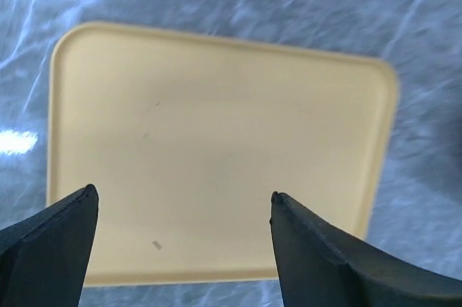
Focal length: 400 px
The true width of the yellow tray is 30.9 centimeters.
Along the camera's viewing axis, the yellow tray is 33.7 centimeters out.
